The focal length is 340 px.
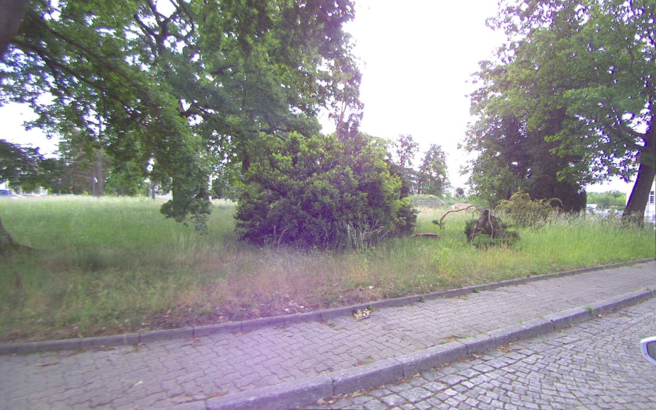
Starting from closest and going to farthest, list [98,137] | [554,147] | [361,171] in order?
[98,137], [361,171], [554,147]

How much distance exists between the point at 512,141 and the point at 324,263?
24.7m

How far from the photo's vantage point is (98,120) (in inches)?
326

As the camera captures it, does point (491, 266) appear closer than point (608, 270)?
Yes

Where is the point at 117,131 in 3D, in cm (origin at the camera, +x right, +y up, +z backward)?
(-491, 169, -774)

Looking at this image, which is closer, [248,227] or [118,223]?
[248,227]

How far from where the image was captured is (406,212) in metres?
13.6

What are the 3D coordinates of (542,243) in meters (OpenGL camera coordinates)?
(5.45, -0.90, -8.67)

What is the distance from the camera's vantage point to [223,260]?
6875 mm

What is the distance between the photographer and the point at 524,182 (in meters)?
22.6

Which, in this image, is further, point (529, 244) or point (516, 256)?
point (529, 244)

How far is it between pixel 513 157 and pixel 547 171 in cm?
872

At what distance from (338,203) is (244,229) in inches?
123

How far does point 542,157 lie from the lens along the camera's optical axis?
26.1 meters

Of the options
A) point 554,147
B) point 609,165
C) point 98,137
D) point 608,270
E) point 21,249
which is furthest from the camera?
point 554,147

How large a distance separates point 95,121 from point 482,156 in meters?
35.9

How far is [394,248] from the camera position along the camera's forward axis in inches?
355

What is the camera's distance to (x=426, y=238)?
10.9 metres

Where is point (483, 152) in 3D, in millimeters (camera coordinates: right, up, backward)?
(14483, 4998, -31853)

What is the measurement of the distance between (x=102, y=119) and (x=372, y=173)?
24.1 feet

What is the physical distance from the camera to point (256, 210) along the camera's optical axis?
10873 millimetres

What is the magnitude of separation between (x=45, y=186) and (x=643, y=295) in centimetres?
1194

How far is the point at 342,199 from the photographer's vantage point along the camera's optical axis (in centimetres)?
948
